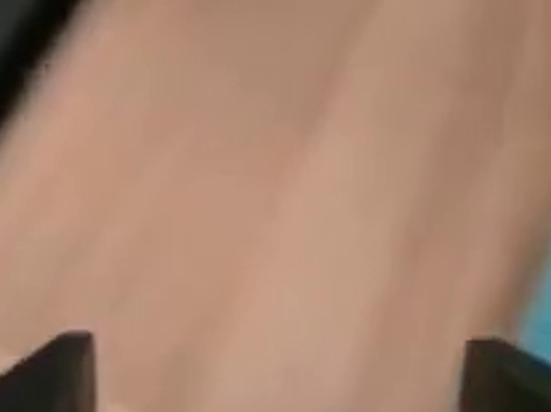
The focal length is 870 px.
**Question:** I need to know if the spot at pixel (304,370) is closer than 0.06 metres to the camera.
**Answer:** No.

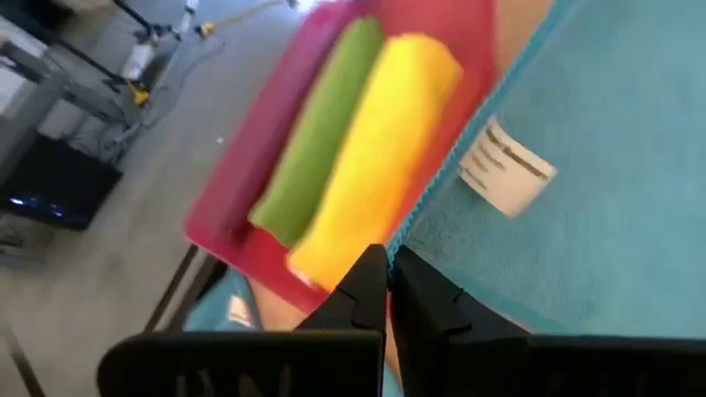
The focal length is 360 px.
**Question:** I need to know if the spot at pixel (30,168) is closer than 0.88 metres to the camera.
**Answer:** No.

